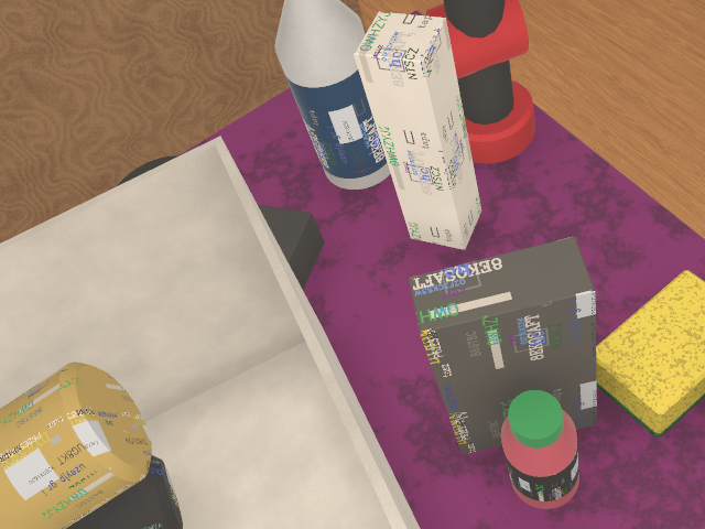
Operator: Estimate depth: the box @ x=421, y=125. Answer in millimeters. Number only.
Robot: 550
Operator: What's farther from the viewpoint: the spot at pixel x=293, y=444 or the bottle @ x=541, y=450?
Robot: spot at pixel x=293, y=444
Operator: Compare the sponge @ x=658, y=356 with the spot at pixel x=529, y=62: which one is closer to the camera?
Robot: sponge @ x=658, y=356
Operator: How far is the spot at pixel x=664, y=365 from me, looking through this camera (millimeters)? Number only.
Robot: 523
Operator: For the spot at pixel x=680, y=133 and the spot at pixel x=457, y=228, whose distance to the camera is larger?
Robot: spot at pixel x=680, y=133
